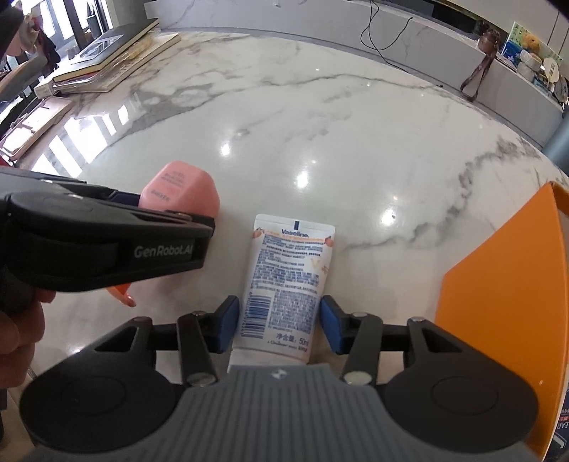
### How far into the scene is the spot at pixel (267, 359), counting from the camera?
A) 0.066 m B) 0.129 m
B) 0.129 m

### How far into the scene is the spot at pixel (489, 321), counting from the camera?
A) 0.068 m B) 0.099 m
B) 0.099 m

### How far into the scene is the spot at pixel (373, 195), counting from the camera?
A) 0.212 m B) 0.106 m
A) 0.212 m

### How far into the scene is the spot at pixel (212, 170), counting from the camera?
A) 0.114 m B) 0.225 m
B) 0.225 m

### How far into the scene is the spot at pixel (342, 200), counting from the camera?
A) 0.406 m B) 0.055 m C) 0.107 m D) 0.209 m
D) 0.209 m

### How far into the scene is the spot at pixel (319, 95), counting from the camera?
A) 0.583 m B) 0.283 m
B) 0.283 m

